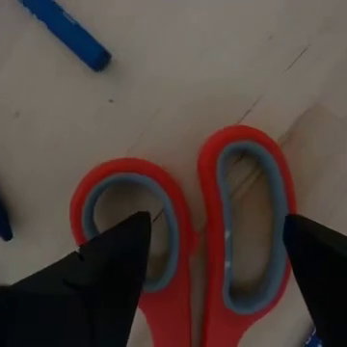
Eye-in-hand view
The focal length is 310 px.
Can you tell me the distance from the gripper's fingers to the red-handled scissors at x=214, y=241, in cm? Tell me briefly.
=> Right now, the red-handled scissors at x=214, y=241 is 0.5 cm from the gripper tips.
